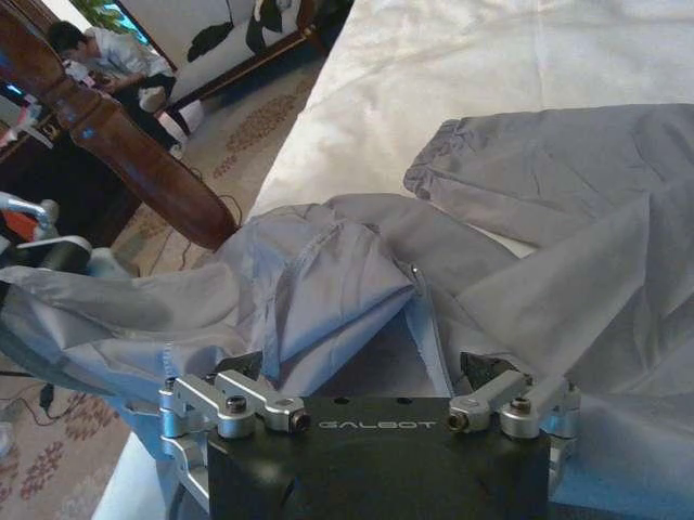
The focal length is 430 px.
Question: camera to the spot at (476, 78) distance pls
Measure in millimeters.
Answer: ~500 millimeters

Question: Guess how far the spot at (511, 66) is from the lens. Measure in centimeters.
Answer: ~47.7 centimeters

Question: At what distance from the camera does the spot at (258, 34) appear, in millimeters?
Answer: ~2845 millimeters

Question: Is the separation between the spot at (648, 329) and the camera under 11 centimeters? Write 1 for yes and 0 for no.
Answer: 0

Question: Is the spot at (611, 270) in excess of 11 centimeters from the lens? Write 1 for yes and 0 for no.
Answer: 1

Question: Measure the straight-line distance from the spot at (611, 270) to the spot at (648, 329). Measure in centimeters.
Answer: ~3.9 centimeters

